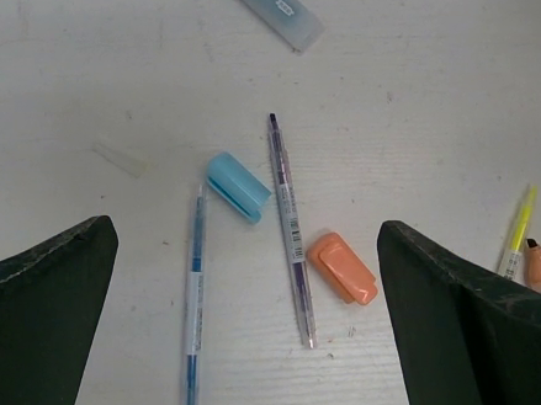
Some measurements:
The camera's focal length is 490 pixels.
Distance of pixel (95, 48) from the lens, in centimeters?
Approximately 29.6cm.
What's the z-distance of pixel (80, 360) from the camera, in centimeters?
12.6cm or so.
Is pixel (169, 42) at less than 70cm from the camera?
Yes
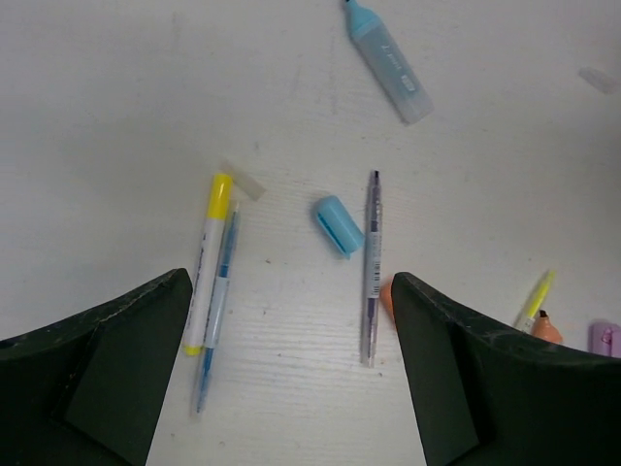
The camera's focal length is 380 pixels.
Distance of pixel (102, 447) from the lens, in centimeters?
Approximately 8.7cm.
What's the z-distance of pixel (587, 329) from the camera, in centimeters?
32.7cm or so.
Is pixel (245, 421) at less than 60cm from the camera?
Yes
